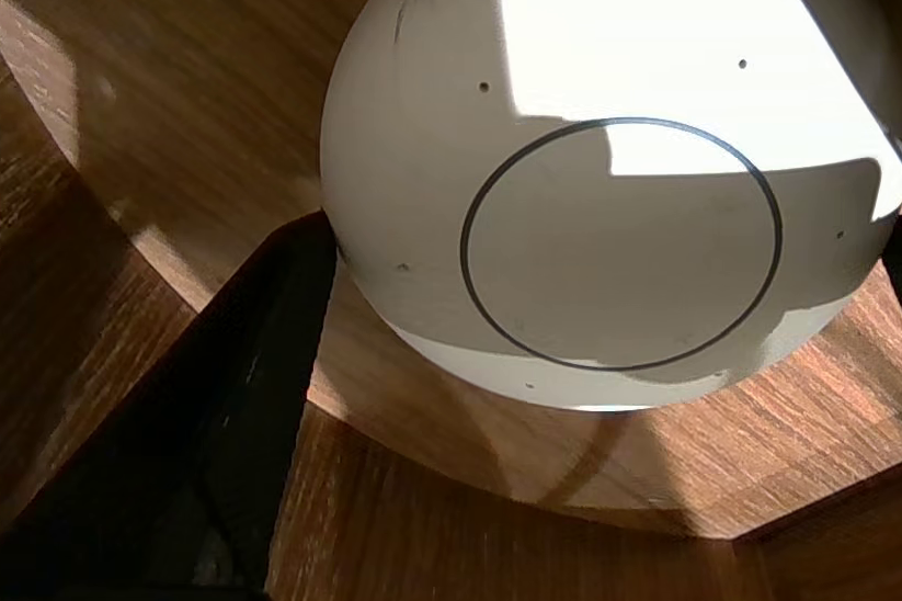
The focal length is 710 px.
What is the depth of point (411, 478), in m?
0.211
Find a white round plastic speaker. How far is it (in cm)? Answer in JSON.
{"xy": [617, 128], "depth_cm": 8.7}
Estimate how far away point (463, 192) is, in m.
0.093
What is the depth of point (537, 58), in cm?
8.5
